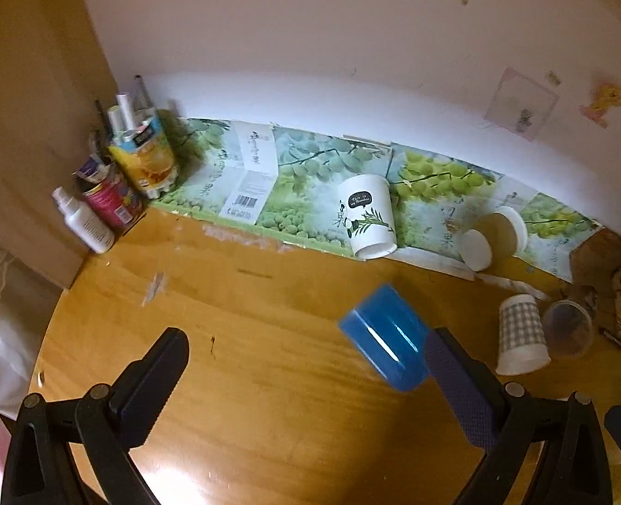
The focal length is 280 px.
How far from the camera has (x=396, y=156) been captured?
32.8 cm

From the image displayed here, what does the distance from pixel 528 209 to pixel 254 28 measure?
0.416 metres

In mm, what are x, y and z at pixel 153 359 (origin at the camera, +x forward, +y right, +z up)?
(81, -53, -37)

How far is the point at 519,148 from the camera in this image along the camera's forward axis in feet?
0.805

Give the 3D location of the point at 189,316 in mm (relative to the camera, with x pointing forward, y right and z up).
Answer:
(318, -148, -79)

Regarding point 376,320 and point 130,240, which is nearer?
point 376,320

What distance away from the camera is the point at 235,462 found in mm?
235

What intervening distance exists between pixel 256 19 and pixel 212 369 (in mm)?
383

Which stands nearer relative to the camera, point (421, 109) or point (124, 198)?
point (421, 109)

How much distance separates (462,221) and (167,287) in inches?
16.67

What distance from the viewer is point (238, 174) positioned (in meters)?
0.423

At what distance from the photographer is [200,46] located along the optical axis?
24.9cm

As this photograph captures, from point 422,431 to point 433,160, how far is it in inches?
12.48

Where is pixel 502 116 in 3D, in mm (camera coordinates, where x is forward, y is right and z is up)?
(225, 207, 144)

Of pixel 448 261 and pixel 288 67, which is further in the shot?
pixel 448 261

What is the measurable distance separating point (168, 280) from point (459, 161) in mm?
401

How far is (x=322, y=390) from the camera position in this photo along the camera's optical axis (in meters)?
0.277

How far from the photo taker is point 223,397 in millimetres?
272

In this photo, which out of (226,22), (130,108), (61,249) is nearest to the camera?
(226,22)

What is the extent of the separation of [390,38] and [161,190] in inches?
15.05

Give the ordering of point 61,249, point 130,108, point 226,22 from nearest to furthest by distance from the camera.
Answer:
point 226,22 → point 130,108 → point 61,249

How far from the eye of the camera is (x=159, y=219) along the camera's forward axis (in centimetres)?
39.0

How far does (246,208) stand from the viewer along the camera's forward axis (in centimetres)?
39.2
